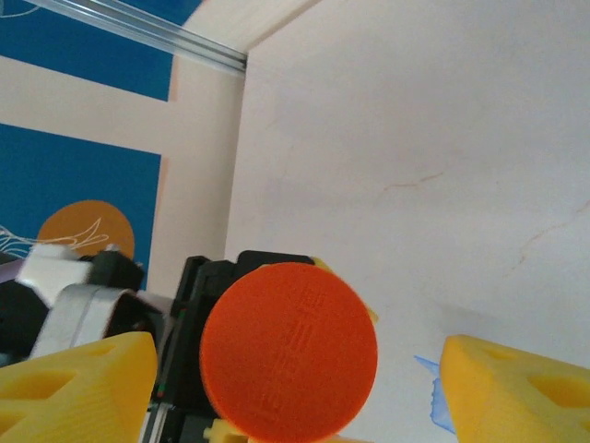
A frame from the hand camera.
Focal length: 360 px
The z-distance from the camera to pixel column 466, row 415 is 8 cm.
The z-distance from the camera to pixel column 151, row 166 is 72 cm.
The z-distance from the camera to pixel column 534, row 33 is 29 cm.
